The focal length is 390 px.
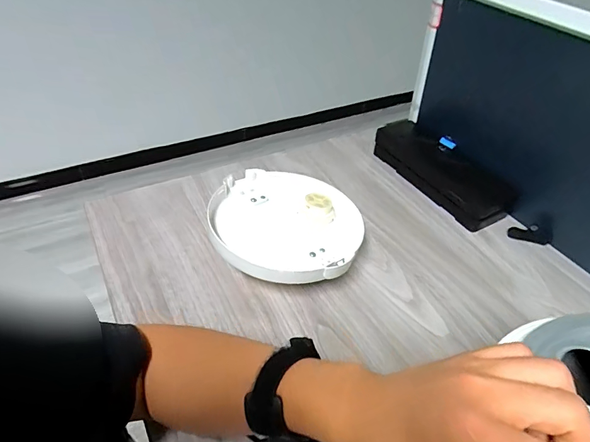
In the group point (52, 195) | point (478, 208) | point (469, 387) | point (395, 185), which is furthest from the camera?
point (52, 195)

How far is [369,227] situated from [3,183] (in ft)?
5.557

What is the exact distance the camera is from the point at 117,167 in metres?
1.754

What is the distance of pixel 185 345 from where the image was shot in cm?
32.8

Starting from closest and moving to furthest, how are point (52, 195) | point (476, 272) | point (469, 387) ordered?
point (469, 387), point (476, 272), point (52, 195)

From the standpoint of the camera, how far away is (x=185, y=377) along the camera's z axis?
0.323 metres

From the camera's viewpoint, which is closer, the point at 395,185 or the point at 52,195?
the point at 395,185

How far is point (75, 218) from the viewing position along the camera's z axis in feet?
5.090

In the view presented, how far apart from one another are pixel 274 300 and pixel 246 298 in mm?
37

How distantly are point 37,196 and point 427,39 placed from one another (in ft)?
5.646

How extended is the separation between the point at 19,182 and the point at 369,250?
1.666 meters

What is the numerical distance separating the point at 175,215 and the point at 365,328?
319 mm

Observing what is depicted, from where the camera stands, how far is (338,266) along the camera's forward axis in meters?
0.462

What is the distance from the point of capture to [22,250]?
5.021ft

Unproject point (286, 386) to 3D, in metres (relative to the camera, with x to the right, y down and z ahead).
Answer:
(-0.006, 0.112, 0.267)

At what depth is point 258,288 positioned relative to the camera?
498mm

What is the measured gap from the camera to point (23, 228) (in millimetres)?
1564

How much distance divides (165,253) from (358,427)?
0.379 m

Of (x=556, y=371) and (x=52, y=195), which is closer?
(x=556, y=371)

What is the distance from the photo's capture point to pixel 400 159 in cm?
72.2

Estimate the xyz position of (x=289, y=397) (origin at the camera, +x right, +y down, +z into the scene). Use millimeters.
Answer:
(-4, 119, 263)

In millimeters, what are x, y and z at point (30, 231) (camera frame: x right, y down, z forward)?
(-1055, 42, 1565)

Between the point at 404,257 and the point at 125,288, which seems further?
the point at 404,257
